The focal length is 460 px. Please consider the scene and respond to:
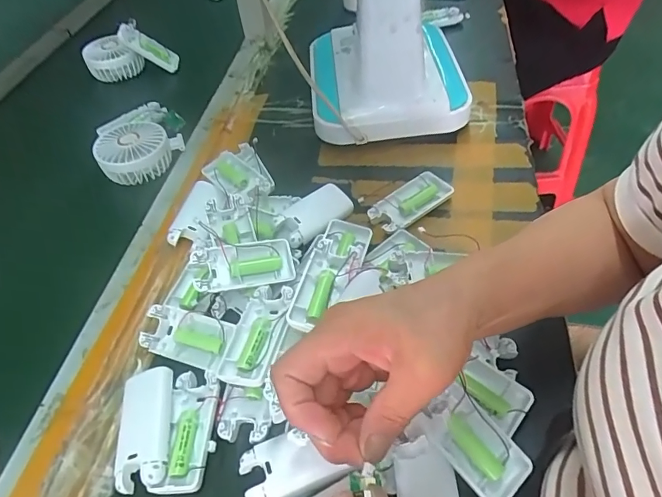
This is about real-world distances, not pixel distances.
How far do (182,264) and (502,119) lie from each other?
1.430ft

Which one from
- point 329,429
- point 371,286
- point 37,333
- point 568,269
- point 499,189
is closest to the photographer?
point 329,429

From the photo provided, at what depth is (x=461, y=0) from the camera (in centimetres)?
82.6

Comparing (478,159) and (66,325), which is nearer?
(478,159)

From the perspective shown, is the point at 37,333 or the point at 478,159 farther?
the point at 37,333

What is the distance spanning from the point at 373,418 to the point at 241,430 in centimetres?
18.0

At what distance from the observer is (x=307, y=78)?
52.6 cm

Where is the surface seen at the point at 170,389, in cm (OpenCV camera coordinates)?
(-14.0, 12.3, 40.3)

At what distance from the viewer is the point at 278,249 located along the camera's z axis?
0.451 m

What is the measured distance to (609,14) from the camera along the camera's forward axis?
3.458 ft

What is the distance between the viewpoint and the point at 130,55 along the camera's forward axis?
730 millimetres

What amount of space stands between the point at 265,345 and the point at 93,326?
175 millimetres

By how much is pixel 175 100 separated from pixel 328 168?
1.351 feet

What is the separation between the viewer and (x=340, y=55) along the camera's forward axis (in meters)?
0.648

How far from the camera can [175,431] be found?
1.217 ft

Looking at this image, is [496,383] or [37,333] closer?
[496,383]

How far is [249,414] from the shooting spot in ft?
1.243

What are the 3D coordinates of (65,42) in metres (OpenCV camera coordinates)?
(-0.516, -0.399, 0.892)

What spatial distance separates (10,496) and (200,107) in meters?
0.693

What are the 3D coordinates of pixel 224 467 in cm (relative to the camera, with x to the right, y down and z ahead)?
(-8.1, 16.6, 34.8)

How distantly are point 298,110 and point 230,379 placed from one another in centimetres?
41.8

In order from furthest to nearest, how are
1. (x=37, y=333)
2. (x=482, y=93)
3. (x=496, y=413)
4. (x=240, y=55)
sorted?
(x=37, y=333) → (x=240, y=55) → (x=482, y=93) → (x=496, y=413)

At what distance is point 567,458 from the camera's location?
0.960 ft
